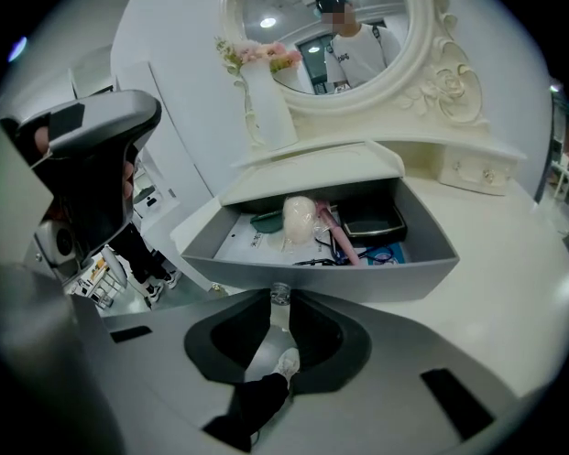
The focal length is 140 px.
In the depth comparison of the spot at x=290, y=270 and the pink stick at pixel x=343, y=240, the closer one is the spot at x=290, y=270.
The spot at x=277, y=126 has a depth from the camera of 29 cm.
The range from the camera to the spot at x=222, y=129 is 51 cm.
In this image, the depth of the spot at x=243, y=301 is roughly 8 cm.
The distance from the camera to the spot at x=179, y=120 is 60 cm.
